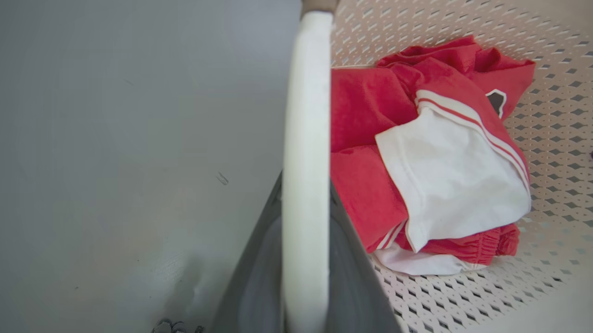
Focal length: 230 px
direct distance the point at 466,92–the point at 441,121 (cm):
3.5
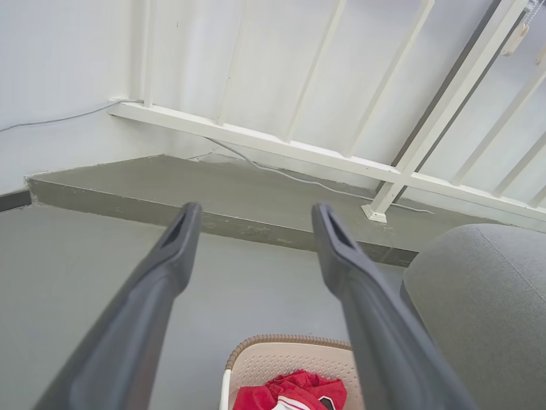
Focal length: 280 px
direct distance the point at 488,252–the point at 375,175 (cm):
36.8
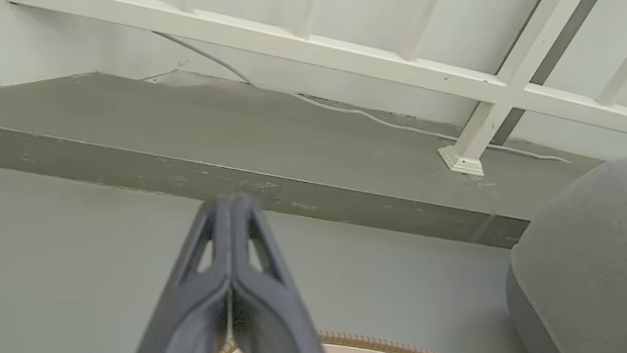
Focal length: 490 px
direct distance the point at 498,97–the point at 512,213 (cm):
20.3
